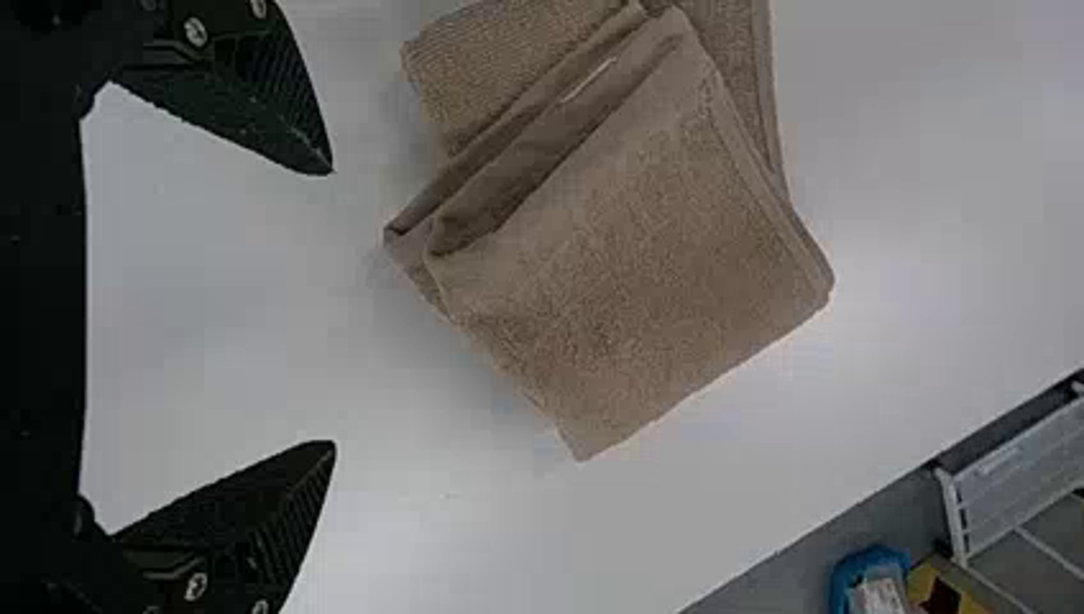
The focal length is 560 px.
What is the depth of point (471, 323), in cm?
25.2
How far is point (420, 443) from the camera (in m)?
0.31
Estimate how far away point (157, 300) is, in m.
0.25
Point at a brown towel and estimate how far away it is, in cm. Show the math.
Pixel: (604, 244)
Edges: (511, 102), (725, 370)
Apparent span = √((725 - 511)² + (370 - 102)²) = 343 px
Real span ≈ 17.4 cm
Depth = focal length × real span / apparent span = 560 × 17.4 / 343 = 28.4 cm
